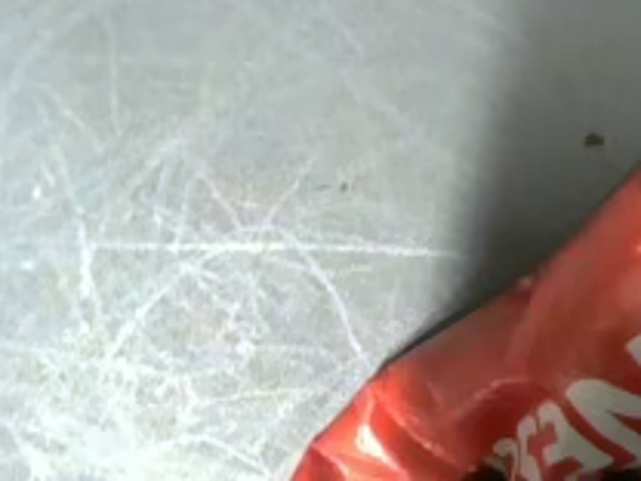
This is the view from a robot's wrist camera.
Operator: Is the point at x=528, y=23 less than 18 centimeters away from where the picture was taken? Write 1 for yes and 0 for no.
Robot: 1
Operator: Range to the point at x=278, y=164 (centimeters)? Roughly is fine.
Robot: 9 centimeters
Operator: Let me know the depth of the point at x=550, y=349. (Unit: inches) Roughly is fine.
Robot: 3 inches
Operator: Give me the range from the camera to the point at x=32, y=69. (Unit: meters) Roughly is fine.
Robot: 0.10 meters
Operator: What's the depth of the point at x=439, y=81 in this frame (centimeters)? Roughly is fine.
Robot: 9 centimeters
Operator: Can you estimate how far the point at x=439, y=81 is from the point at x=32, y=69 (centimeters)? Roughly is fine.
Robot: 4 centimeters
